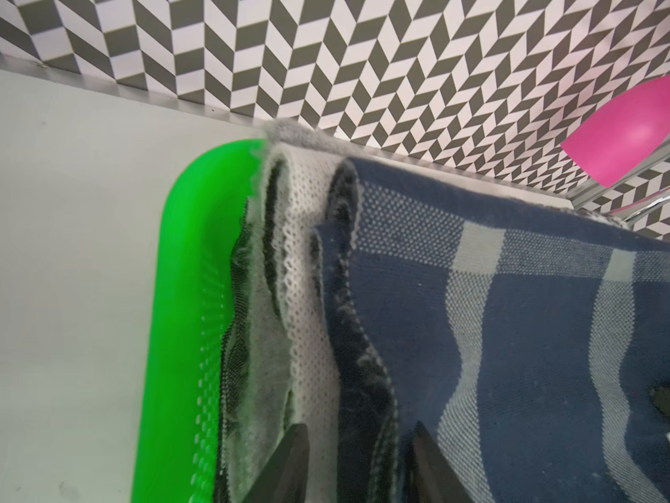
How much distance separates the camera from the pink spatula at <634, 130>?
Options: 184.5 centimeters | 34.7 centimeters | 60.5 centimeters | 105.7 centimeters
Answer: 34.7 centimeters
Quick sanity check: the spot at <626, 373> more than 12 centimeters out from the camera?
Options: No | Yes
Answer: Yes
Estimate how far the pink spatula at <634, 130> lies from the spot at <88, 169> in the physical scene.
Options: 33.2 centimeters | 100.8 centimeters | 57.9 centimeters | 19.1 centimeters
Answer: 57.9 centimeters
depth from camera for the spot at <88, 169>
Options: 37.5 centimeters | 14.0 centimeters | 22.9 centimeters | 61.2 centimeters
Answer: 22.9 centimeters
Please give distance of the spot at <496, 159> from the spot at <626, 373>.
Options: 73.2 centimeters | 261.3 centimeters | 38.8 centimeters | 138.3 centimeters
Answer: 38.8 centimeters
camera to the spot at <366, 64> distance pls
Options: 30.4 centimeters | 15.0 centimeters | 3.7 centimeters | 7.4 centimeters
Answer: 30.4 centimeters
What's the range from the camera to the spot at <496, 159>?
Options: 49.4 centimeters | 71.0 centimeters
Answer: 49.4 centimeters
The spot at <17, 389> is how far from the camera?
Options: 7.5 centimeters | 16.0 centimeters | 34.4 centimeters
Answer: 16.0 centimeters
